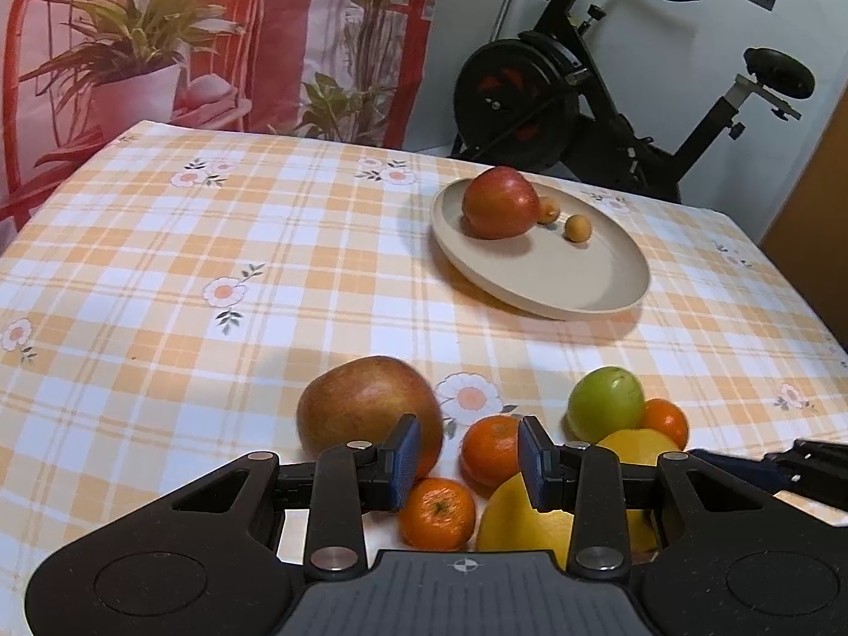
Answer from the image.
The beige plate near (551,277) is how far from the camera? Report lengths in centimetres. Approx. 36.9cm
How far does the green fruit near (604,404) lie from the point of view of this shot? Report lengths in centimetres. Approx. 23.5cm
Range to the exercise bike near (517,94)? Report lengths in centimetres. Approx. 131.0cm
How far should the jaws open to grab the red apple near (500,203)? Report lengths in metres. Approx. 0.061m
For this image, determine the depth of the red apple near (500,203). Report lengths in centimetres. Approx. 35.2cm
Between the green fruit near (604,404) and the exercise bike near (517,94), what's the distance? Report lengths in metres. Approx. 1.323m
